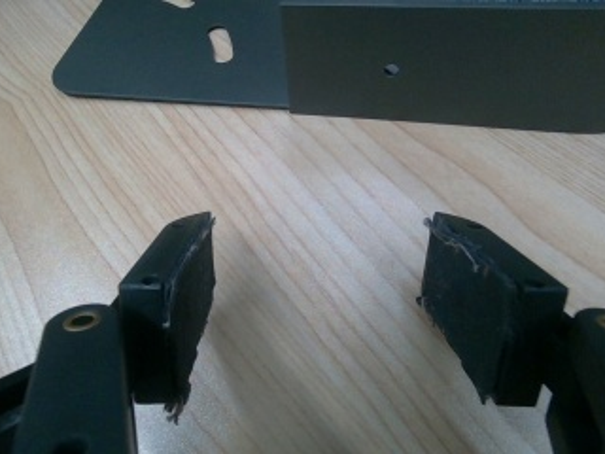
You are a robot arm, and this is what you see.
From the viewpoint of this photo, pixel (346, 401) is 9.7 cm away.
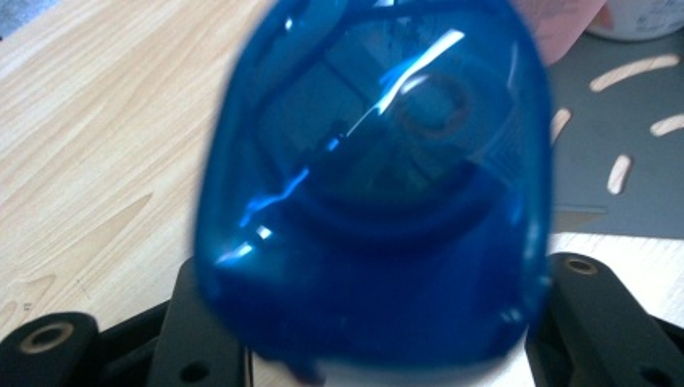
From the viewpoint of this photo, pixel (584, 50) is 21.7 cm away.
